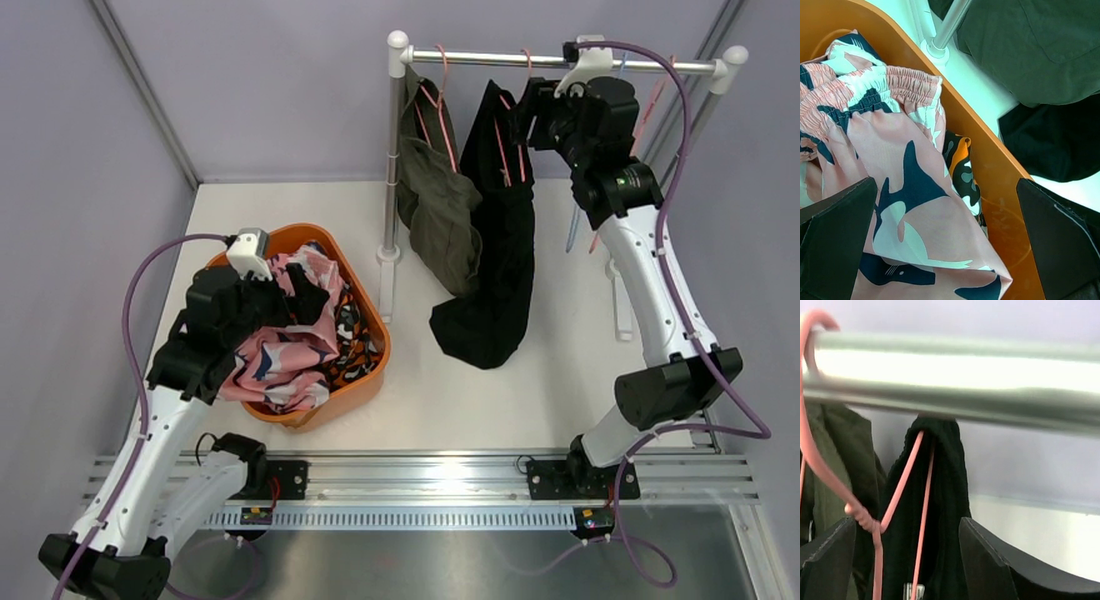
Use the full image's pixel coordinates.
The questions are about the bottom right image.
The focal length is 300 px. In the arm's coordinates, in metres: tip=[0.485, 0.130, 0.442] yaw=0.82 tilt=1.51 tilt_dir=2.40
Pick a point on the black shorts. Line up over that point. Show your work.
Black shorts: pixel (933, 551)
Where the gripper would land: (906, 524)
Gap right in the image ≈ 0.006 m
Gap up in the image ≈ 0.042 m (measured parallel to the ground, though from here the point appears below the landing spot)
Image right, in the arm's axes = (cos(yaw), sin(yaw)) = (cos(0.82), sin(0.82)) = (0.682, 0.731)
Image up, in the arm's axes = (-sin(yaw), cos(yaw)) = (-0.731, 0.682)
Move = gap right · image right + gap up · image up = 0.006 · (0.682, 0.731) + 0.042 · (-0.731, 0.682) = (-0.027, 0.033) m
Target = tip + move = (0.485, 0.130) + (-0.027, 0.033) = (0.458, 0.163) m
Distance to move = √((-0.027)² + 0.033²) = 0.043 m
Lined up before the move (within 0.02 m)? 0.043 ≥ 0.02, so no
